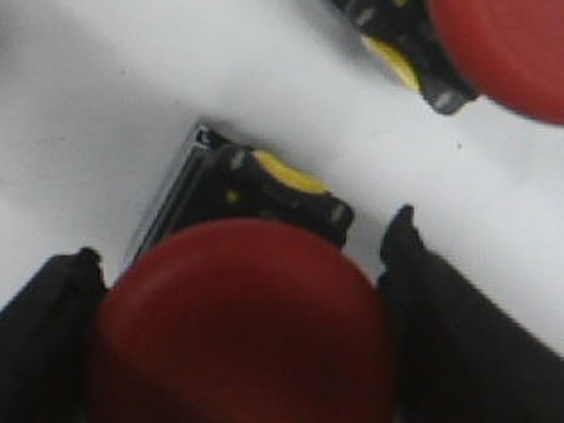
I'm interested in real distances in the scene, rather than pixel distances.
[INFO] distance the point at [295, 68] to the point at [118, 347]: 8.3 centimeters
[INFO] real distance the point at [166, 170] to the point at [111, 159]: 1.1 centimeters
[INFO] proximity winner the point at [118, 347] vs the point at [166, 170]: the point at [118, 347]
